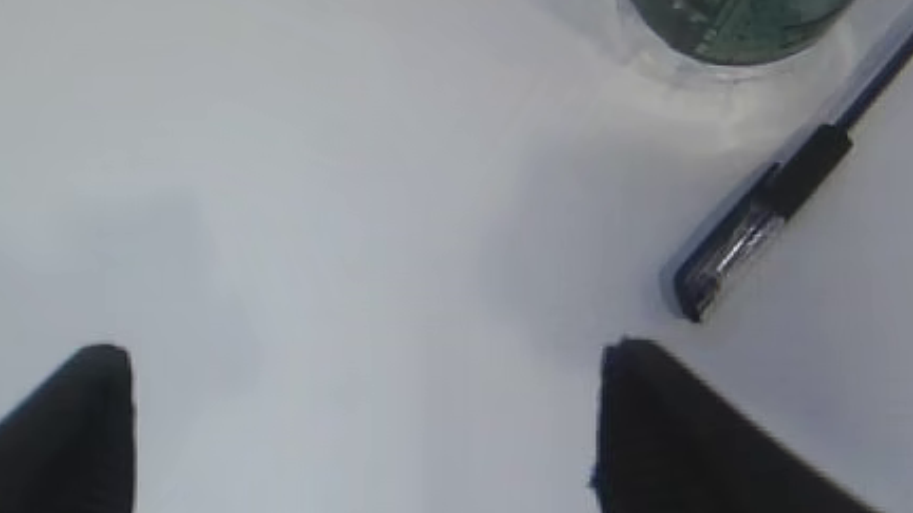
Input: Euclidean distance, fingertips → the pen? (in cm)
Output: 21 centimetres
